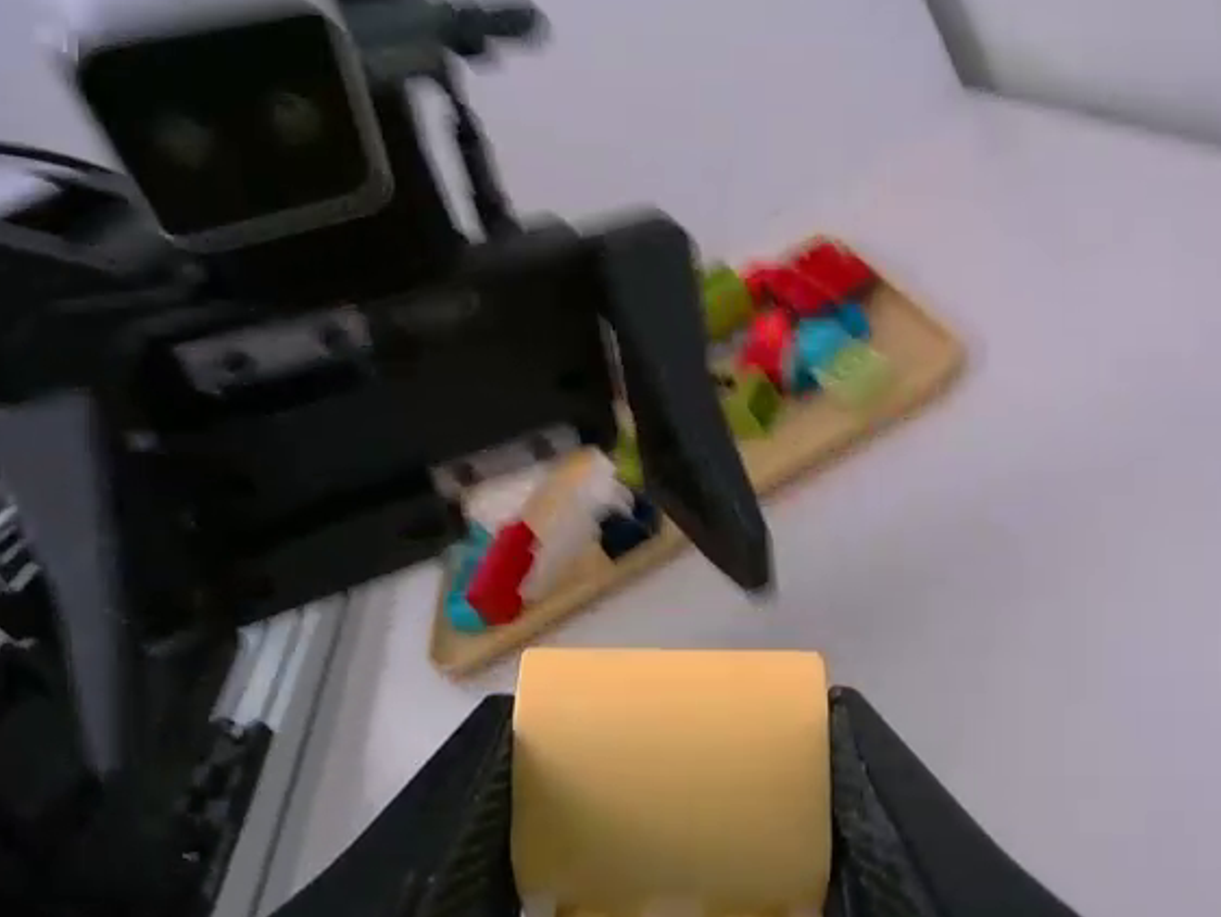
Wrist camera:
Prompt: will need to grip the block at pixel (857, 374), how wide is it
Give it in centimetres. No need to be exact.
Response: 4 cm.

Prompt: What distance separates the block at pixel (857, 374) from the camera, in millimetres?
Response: 490 mm.

